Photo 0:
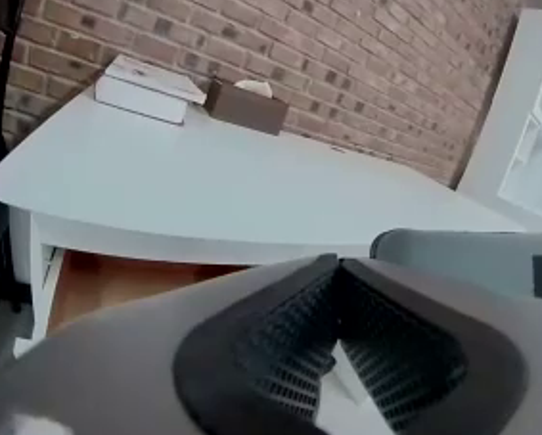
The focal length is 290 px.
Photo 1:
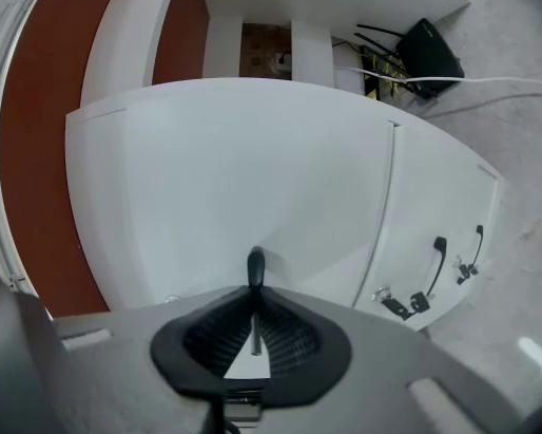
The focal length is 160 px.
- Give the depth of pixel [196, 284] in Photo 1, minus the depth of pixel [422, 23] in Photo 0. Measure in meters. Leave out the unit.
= -0.813
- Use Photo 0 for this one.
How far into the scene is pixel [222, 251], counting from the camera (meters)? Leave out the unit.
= 0.382
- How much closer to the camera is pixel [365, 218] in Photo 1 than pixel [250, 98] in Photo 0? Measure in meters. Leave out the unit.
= 0.607
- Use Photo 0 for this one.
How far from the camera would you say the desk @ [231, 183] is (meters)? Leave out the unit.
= 0.416
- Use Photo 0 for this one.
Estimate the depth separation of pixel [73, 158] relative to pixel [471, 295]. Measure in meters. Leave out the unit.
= 0.226
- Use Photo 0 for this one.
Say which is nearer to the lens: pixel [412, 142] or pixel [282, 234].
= pixel [282, 234]
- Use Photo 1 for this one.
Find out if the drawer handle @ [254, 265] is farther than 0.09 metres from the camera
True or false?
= true
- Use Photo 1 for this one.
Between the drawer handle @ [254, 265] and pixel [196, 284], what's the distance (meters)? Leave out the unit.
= 0.052
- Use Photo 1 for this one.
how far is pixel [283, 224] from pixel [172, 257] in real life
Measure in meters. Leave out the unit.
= 0.087
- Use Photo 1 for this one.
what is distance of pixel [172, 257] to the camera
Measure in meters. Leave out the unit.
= 0.108
